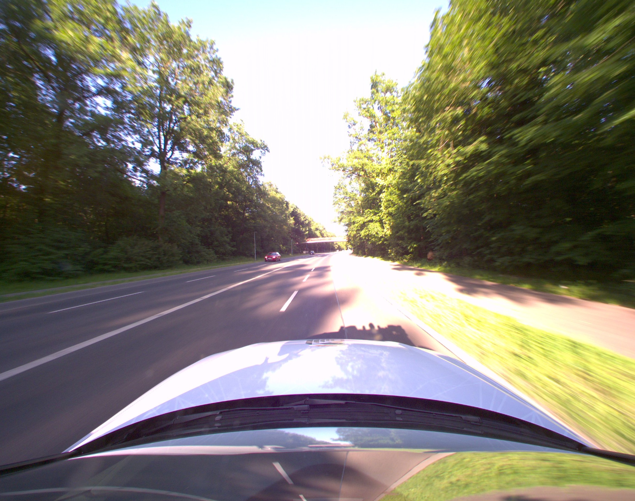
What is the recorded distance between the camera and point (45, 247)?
1349 cm

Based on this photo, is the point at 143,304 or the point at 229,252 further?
the point at 229,252

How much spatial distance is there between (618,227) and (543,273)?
11.7 feet

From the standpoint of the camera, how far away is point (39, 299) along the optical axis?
7.85 metres

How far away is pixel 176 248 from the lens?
77.5 feet

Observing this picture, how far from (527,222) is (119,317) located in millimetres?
13485

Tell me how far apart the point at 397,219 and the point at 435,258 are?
4.77m

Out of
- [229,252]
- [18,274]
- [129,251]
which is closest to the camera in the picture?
[18,274]

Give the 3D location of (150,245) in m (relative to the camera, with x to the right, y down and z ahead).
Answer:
(-15.02, -0.27, 20.82)

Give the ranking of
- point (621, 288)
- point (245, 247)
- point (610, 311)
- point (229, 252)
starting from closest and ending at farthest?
point (610, 311)
point (621, 288)
point (229, 252)
point (245, 247)

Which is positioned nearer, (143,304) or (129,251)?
(143,304)

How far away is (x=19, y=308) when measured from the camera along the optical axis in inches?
257

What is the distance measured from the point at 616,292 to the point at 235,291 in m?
11.4

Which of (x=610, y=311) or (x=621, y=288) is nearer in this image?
(x=610, y=311)

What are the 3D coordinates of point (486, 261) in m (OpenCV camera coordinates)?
(9.24, 0.70, 13.38)

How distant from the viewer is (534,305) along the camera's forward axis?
596 centimetres

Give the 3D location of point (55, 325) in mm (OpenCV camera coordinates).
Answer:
(-5639, 1595, 5025)

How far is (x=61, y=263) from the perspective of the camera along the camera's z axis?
14501 millimetres

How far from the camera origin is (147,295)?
8.33 m

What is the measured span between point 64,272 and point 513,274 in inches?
962

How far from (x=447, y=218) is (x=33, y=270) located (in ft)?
79.1

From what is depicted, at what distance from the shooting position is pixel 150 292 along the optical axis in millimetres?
9008

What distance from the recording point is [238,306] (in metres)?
6.53
